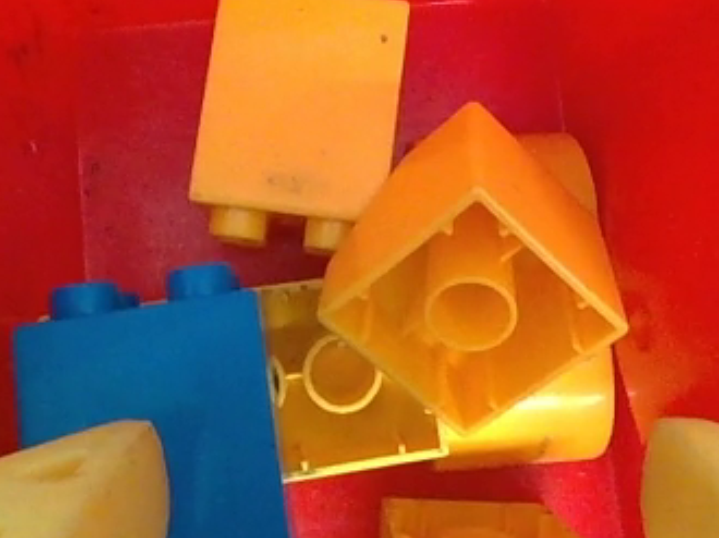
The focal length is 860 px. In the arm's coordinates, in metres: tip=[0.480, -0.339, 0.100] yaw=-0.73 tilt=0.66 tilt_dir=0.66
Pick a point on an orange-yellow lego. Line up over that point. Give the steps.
Orange-yellow lego: at (471, 279)
Spot straight below the gripper: (365, 418)
Error right in the image ≈ 0.013 m
Error up in the image ≈ 0.021 m
Image right, in the arm's axes = (cos(yaw), sin(yaw)) = (cos(-0.73), sin(-0.73)) = (0.745, -0.667)
Image up, in the arm's axes = (-sin(yaw), cos(yaw)) = (0.667, 0.745)
Move = error right * image right + error up * image up = 0.013 * (0.745, -0.667) + 0.021 * (0.667, 0.745) = (0.024, 0.007) m
Goal = tip + move = (0.480, -0.339) + (0.024, 0.007) = (0.504, -0.332) m
Distance to move = sqrt(0.024^2 + 0.007^2) = 0.025 m
Lined up already (within 0.02 m)? 0.025 >= 0.02, so no
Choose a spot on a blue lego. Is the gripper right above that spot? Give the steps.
Blue lego: at (177, 364)
Spot straight below the gripper: (365, 418)
Error right in the image ≈ -0.026 m
Error up in the image ≈ 0.010 m
Image right, in the arm's axes = (cos(yaw), sin(yaw)) = (cos(-0.73), sin(-0.73)) = (0.745, -0.667)
Image up, in the arm's axes = (-sin(yaw), cos(yaw)) = (0.667, 0.745)
Move = error right * image right + error up * image up = -0.026 * (0.745, -0.667) + 0.010 * (0.667, 0.745) = (-0.013, 0.025) m
Goal = tip + move = (0.480, -0.339) + (-0.013, 0.025) = (0.467, -0.314) m
Distance to move = sqrt((-0.013)^2 + 0.025^2) = 0.028 m
Lined up (within 0.02 m)? 0.028 >= 0.02, so no
